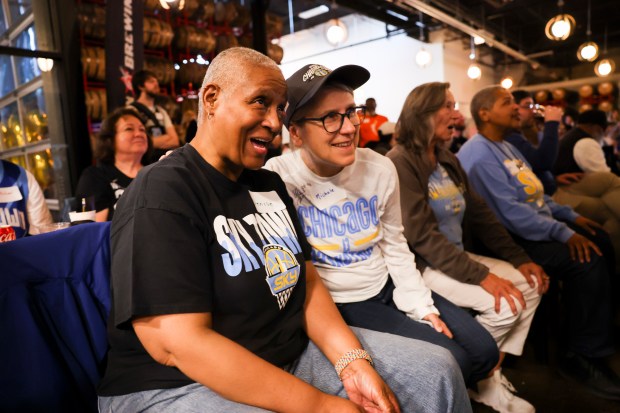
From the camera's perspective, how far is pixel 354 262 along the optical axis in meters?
1.65

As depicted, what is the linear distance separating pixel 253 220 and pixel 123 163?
200cm

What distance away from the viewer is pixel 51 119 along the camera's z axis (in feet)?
14.5

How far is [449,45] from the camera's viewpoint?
468 inches

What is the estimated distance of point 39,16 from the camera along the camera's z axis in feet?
13.6

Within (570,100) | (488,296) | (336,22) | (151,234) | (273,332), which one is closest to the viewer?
(151,234)

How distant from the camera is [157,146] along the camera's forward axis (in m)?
3.90

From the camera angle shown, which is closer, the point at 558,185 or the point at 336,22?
the point at 558,185

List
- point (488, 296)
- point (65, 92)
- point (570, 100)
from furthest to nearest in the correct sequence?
point (570, 100) > point (65, 92) > point (488, 296)

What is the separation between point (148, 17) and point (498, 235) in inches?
196

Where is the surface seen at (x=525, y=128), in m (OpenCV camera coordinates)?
(2.00, -0.73, 4.03)

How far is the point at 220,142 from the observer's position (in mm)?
1124

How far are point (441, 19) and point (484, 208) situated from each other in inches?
282

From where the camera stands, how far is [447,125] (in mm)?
2160

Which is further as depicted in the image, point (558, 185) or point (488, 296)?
point (558, 185)

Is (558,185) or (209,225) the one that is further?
(558,185)

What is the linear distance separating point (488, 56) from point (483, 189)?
550 inches

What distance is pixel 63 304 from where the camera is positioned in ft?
3.77

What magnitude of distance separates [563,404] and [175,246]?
2067 mm

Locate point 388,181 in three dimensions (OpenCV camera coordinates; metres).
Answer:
(0.31, -0.10, 1.73)

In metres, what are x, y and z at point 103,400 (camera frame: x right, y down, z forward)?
(-0.51, 0.47, 1.06)

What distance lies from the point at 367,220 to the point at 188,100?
5.14 m

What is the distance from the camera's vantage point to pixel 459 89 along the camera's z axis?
39.9 ft
